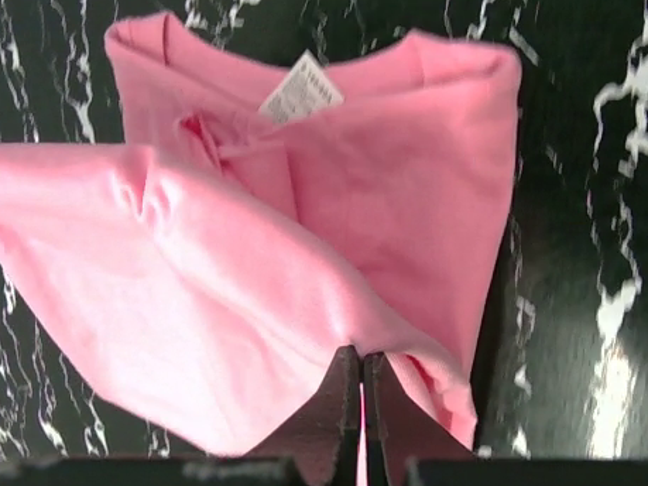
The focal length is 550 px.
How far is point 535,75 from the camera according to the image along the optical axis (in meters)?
0.228

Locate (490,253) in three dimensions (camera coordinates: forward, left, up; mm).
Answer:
(240, -74, -5)

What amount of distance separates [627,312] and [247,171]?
18.4cm

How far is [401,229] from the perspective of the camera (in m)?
0.249

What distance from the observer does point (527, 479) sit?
0.104 feet

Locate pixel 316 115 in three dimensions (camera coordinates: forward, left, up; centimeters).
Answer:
(26.9, 0.3, 6.0)

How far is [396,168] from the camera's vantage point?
0.251 metres

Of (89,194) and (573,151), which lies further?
(573,151)

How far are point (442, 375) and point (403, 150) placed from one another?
0.377 ft

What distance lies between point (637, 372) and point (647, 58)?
12.8cm

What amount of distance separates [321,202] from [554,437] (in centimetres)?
15.8

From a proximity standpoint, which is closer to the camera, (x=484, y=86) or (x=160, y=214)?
(x=160, y=214)

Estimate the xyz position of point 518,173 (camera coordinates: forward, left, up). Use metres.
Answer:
(0.237, -0.085, 0.030)

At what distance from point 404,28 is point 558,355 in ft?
0.534

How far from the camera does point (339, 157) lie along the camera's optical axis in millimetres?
265

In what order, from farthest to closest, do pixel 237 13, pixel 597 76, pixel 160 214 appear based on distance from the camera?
pixel 237 13 > pixel 597 76 > pixel 160 214

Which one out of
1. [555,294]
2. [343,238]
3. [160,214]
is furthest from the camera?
[343,238]

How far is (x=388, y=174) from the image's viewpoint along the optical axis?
25.2cm

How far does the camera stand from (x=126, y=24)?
320 millimetres

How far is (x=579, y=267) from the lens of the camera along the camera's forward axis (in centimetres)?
23.1

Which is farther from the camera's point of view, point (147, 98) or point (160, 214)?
point (147, 98)

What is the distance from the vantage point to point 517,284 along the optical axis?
24.5 centimetres

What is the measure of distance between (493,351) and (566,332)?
0.117 feet
